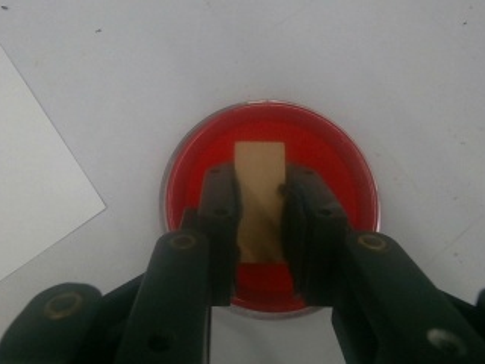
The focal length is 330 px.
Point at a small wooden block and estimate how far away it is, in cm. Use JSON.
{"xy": [259, 155], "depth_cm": 9.5}
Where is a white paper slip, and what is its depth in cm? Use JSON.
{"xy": [3, 193], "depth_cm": 13.0}
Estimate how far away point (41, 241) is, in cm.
12.6
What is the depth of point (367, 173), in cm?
12.1
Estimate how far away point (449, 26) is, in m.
0.15
